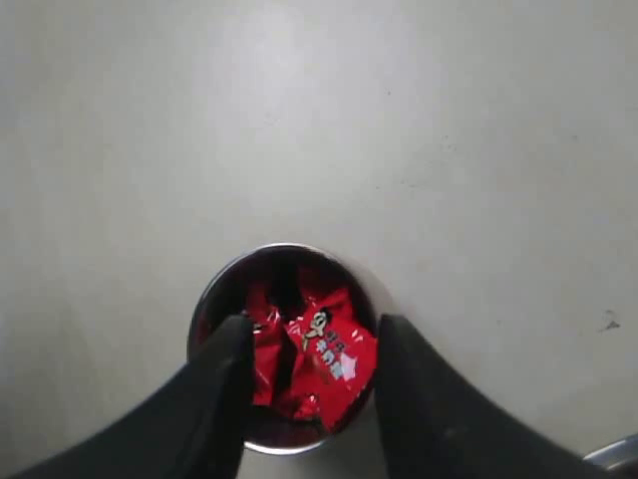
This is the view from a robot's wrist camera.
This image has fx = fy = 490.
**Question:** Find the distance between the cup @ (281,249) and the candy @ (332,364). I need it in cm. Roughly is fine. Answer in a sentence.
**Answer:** distance from the cup @ (281,249) to the candy @ (332,364) is roughly 4 centimeters

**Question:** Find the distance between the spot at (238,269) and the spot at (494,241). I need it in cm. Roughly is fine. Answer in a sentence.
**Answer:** distance from the spot at (238,269) to the spot at (494,241) is roughly 12 centimeters

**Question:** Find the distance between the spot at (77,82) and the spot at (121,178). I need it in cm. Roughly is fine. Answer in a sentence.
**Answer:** distance from the spot at (77,82) to the spot at (121,178) is roughly 8 centimeters

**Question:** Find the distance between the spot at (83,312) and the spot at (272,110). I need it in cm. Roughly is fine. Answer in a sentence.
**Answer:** distance from the spot at (83,312) to the spot at (272,110) is roughly 15 centimeters

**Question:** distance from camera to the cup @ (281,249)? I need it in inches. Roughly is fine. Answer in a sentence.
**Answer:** Along the camera's viewing axis, the cup @ (281,249) is 7 inches out.

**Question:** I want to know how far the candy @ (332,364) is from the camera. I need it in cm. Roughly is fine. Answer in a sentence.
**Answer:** In camera coordinates, the candy @ (332,364) has a depth of 17 centimeters.

